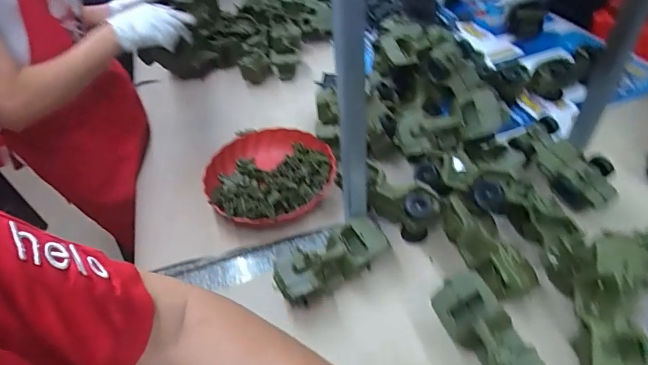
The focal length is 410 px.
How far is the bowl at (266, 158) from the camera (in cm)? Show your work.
Endpoints: (202, 178), (335, 178)
Physical size ≈ 25.1 cm
Size in the image = 335 − 202 = 133 px
Distance = focal length × physical size ÷ size in the image = 410 × 25.1 ÷ 133 = 77.4 cm
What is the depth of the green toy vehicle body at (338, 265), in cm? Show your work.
Endpoints: (276, 287), (379, 227)
Physical size ≈ 18.0 cm
Size in the image = √((379 − 276)² + (287 − 227)²) = 119 px
Distance = focal length × physical size ÷ size in the image = 410 × 18.0 ÷ 119 = 62.0 cm
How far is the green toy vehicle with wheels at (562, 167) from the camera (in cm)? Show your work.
Endpoints: (530, 126), (608, 203)
Physical size ≈ 19.1 cm
Size in the image = √((608 − 530)² + (203 − 126)²) = 110 px
Distance = focal length × physical size ÷ size in the image = 410 × 19.1 ÷ 110 = 71.2 cm
